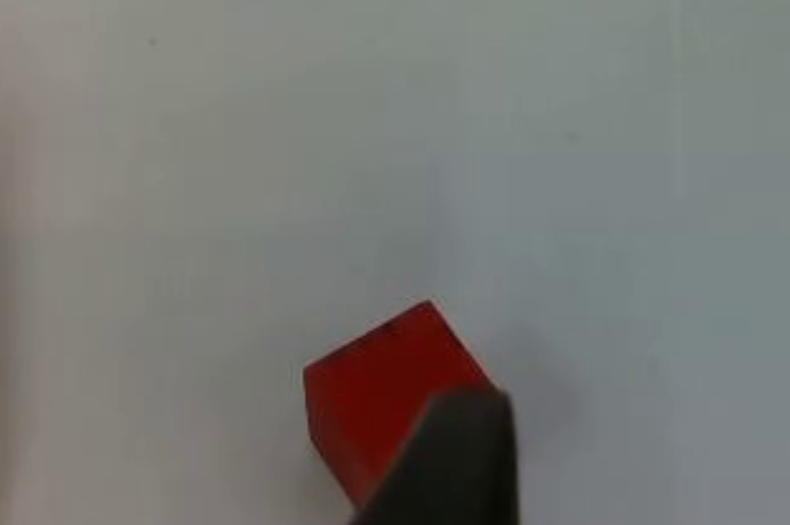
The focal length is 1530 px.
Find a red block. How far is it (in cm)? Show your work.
Pixel: (372, 387)
Edge pixels: (318, 447), (458, 344)
Apparent size = √((458 − 318)² + (447 − 344)²) = 174 px
True size ≈ 6.1 cm
Distance from the camera = focal length × true size ÷ apparent size = 1530 × 6.1 ÷ 174 = 53.6 cm
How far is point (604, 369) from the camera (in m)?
0.579
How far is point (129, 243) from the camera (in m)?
0.601
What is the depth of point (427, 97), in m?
0.663
